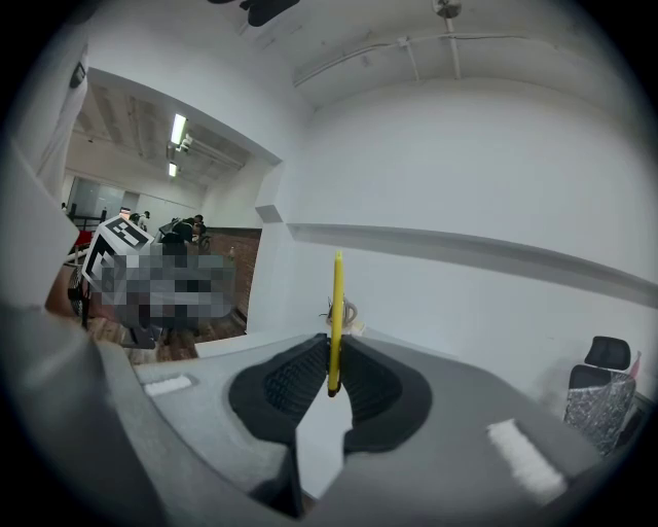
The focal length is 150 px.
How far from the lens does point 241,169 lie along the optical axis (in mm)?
2481

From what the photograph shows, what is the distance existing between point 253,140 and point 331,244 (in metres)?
1.104

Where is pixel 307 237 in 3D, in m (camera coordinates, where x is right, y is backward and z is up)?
(-0.231, -1.383, 0.213)

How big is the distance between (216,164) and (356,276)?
4.205 m

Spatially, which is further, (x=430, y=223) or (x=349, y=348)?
(x=430, y=223)

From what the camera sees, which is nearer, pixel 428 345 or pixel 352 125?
pixel 428 345

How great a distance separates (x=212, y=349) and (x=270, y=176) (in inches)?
58.13

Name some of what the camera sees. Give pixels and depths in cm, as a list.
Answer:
- utility knife (335,299): 10.9 cm

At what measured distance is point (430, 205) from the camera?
28.86 inches

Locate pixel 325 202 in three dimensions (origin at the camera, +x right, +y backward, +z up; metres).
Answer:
(-0.062, -1.132, 0.441)

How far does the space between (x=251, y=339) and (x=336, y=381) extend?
0.681 meters

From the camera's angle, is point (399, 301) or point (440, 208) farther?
point (399, 301)

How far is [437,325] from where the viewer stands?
76.0 centimetres

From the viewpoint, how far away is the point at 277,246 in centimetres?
136.8

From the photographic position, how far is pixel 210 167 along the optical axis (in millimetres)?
2994

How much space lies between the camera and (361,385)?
80 millimetres

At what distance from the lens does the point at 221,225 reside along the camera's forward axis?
255.6cm

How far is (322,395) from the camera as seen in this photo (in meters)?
0.403
